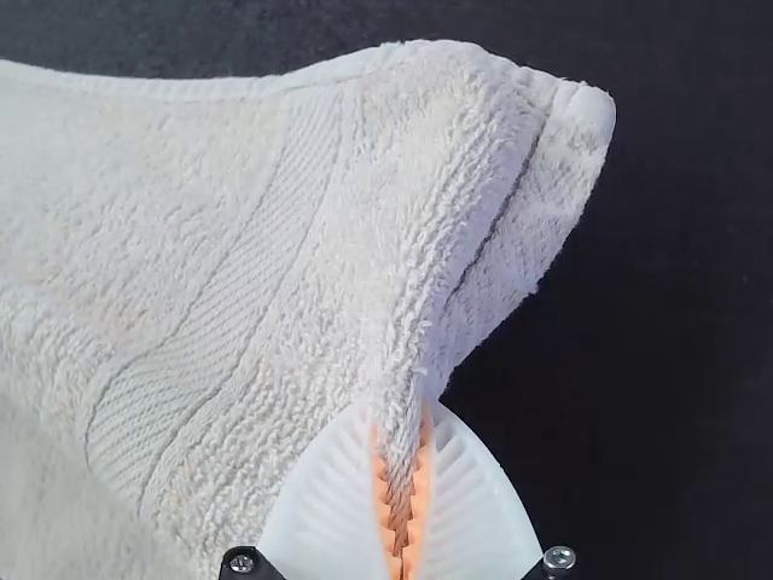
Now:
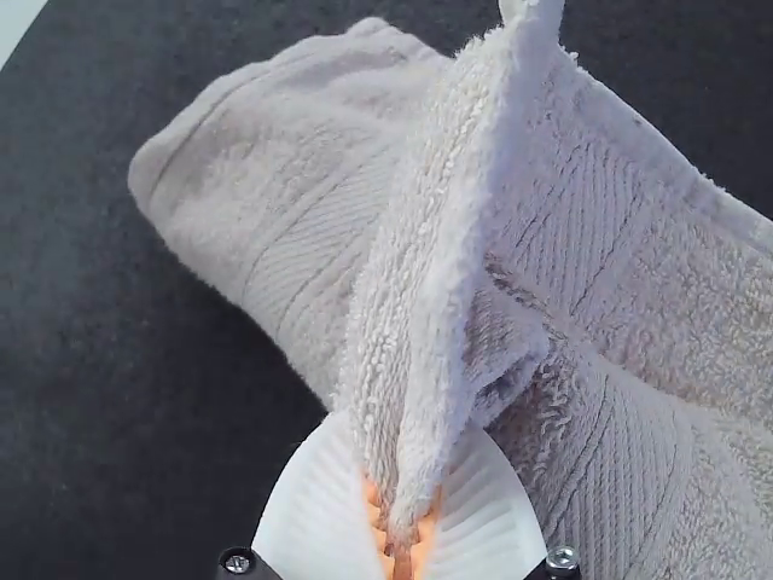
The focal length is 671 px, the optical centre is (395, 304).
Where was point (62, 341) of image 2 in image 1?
out of view
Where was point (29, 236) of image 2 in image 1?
out of view
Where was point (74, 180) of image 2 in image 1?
out of view
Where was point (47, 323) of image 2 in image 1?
out of view
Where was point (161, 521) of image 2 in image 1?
out of view
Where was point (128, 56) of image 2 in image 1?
out of view
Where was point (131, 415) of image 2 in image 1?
out of view
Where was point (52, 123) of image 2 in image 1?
out of view
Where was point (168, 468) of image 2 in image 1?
out of view
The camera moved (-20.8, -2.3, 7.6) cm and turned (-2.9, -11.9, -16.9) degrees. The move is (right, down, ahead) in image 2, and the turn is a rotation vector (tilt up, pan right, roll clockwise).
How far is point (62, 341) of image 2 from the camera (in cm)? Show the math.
In image 1: out of view, so can't triangulate
Depth: about 28.9 cm
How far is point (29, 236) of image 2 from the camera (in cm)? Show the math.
In image 1: out of view, so can't triangulate
Depth: about 32.7 cm
